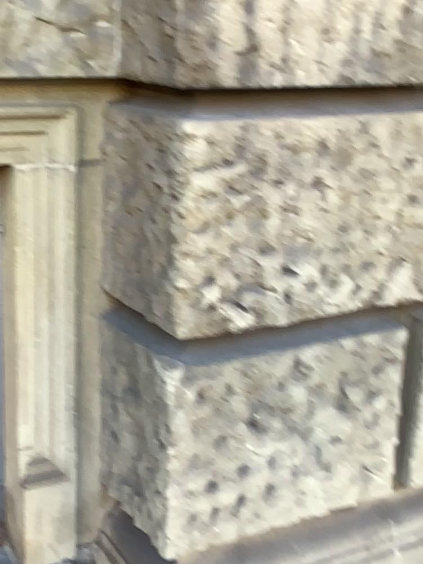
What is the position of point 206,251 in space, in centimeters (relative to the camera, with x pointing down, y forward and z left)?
(-6, 179, 1)

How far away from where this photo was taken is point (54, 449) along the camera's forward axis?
2184 millimetres

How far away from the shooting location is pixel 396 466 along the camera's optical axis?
2.27 meters

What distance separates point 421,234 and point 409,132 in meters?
0.24

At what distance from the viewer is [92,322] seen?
2.14 m

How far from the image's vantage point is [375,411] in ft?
7.11

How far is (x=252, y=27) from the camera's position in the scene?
1.70m

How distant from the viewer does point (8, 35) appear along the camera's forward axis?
1.77 metres

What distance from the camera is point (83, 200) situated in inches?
80.7

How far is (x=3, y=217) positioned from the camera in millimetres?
1996

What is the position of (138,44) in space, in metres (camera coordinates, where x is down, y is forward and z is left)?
(-0.49, 1.80, 0.15)

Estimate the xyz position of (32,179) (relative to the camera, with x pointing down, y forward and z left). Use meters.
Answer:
(-0.23, 1.95, 0.39)

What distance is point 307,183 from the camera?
73.3 inches
